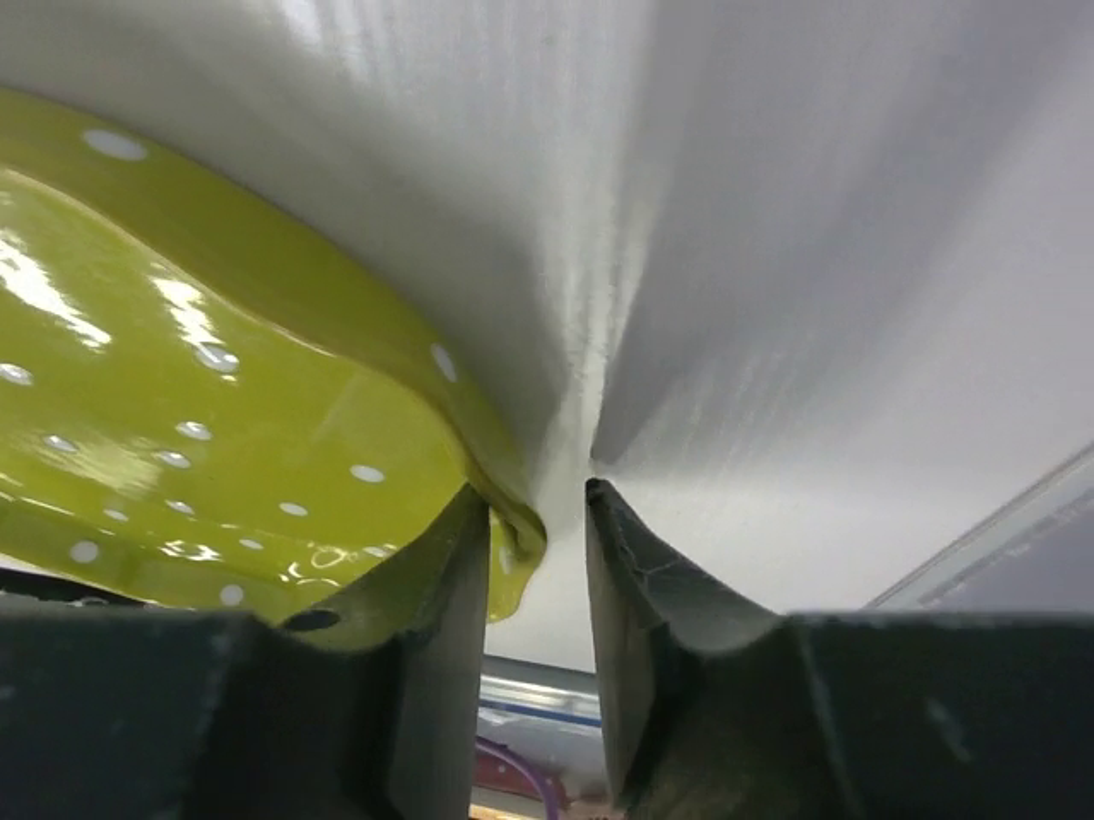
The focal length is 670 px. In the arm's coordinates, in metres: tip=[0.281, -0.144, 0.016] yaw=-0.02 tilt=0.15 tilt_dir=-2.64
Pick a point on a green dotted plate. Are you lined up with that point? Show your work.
Green dotted plate: at (236, 422)
Spot straight below the gripper: (538, 487)
Error right in the picture ≈ -0.062 m
Error up in the picture ≈ 0.018 m
Picture right, in the arm's axes = (cos(yaw), sin(yaw)) = (cos(-0.02), sin(-0.02)) = (1.000, -0.020)
Picture up, in the arm's axes = (-sin(yaw), cos(yaw)) = (0.020, 1.000)
Move = error right × picture right + error up × picture up = -0.062 × (1.000, -0.020) + 0.018 × (0.020, 1.000) = (-0.062, 0.019) m
Goal = tip + move = (0.281, -0.144) + (-0.062, 0.019) = (0.219, -0.125) m
Length of the move = √((-0.062)² + 0.019²) = 0.065 m
Lined up (within 0.02 m)? 0.065 ≥ 0.02, so no
